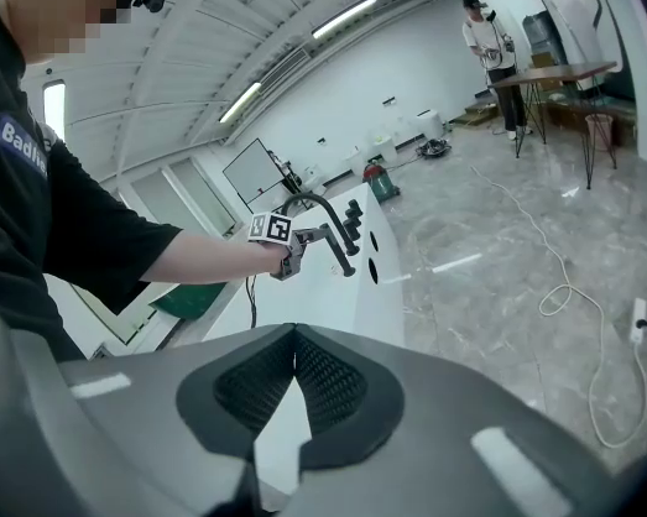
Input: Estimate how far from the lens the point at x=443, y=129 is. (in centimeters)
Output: I'd say 288.7 centimeters.
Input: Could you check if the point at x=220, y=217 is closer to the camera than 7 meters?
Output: Yes.
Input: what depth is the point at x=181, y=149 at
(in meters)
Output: 2.942 meters or so.
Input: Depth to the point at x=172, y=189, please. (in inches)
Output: 119.1 inches, roughly.
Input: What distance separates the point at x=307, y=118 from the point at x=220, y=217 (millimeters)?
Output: Somewhere around 3232 millimeters.
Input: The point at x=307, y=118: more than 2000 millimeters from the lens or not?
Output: Yes.
